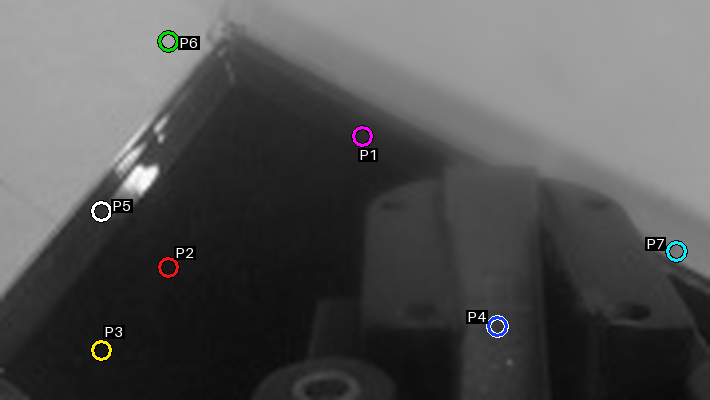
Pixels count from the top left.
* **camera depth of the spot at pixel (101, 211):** 155 mm.
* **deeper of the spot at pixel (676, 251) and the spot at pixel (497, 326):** The spot at pixel (676, 251).
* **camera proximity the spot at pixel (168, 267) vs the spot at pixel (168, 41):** The spot at pixel (168, 267).
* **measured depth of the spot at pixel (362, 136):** 157 mm.
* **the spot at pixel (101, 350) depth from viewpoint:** 145 mm.
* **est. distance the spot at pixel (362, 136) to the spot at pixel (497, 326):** 71 mm.
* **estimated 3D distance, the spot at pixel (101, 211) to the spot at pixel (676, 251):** 105 mm.
